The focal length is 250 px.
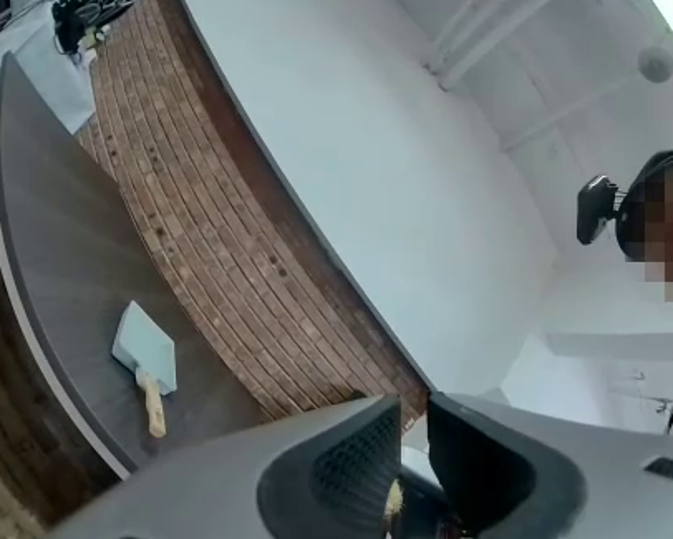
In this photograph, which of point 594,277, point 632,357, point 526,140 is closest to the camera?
point 632,357

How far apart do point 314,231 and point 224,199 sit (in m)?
0.441

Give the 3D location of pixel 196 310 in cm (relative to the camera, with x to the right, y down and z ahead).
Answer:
(-60.2, 17.0, 105.7)

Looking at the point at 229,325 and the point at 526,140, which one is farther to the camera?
the point at 526,140

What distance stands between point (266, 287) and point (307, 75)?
44.05 inches

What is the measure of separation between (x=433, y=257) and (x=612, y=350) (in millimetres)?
1225

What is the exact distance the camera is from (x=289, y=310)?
1.164m

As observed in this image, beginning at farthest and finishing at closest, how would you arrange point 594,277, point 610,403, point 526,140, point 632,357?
point 610,403, point 526,140, point 594,277, point 632,357

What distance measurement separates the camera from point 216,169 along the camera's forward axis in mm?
1157

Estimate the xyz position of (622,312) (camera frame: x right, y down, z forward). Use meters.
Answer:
(1.594, 0.254, 0.824)

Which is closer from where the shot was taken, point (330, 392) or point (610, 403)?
point (330, 392)

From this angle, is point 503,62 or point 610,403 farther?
point 610,403

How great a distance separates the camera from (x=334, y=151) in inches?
46.35

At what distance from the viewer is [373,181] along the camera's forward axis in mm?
1213

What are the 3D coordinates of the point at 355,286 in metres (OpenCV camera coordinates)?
(0.085, 0.076, 1.158)

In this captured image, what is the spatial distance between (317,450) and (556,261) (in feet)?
7.972

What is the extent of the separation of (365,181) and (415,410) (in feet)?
4.170

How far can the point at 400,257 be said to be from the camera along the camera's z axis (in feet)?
3.918

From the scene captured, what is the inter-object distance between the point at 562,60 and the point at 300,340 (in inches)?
90.24

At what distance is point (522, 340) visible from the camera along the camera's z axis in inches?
45.49

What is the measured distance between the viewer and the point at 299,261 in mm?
1206

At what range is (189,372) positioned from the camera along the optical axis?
2.308 feet

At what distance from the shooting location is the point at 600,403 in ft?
4.971
